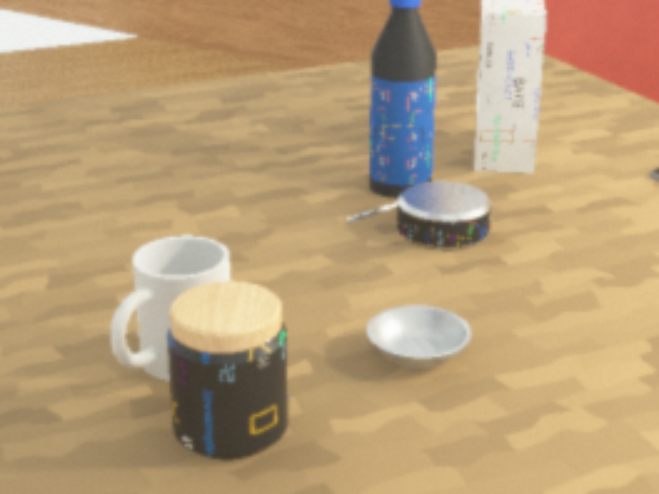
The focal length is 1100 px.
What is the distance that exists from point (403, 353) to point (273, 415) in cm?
14.8

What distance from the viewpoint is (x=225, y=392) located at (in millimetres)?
681

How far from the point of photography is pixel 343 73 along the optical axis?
4.849ft

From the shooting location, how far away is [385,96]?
3.443 feet

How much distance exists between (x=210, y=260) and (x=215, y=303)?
0.12 m

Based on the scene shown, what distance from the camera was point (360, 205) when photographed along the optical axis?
1.08 m

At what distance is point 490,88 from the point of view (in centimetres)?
111.6

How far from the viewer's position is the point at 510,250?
0.98 meters

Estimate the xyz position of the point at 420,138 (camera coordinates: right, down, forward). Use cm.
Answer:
(8.8, -10.5, 106.7)

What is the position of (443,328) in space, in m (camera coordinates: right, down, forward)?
(0.086, 0.061, 0.838)

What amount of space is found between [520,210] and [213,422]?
475 mm

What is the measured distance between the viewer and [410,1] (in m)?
1.02

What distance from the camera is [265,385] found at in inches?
27.21

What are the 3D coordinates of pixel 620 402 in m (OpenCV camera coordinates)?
(0.201, 0.107, 0.768)

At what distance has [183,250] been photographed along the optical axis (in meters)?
0.82
